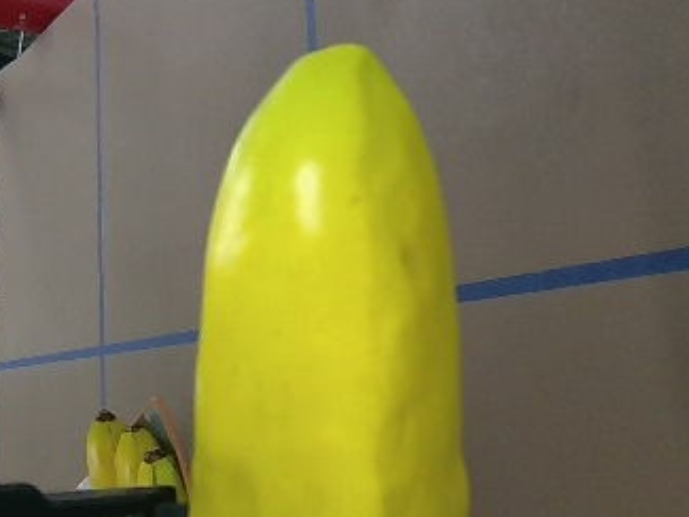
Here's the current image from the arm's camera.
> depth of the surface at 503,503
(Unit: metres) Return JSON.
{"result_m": 0.526}
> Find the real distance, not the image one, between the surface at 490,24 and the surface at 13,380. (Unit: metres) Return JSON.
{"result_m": 0.879}
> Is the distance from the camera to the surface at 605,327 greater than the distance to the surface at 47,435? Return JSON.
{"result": false}
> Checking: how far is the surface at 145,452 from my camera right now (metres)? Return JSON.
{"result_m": 0.724}
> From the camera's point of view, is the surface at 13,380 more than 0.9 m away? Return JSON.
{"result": true}
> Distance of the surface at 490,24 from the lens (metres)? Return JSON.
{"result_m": 0.541}
